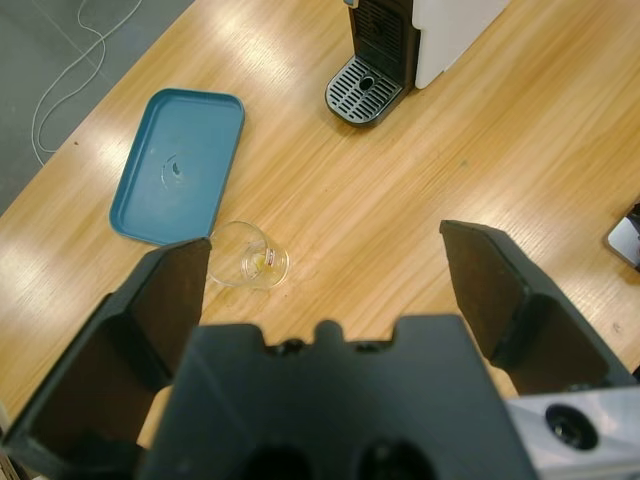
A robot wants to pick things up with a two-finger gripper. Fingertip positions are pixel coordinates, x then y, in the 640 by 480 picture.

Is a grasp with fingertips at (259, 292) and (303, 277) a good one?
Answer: No

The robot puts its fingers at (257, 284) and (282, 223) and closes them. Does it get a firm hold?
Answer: Yes

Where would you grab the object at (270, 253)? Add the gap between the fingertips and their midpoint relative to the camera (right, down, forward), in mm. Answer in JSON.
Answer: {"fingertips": [[253, 251], [290, 264]], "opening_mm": 53, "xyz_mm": [-69, -2, 367]}

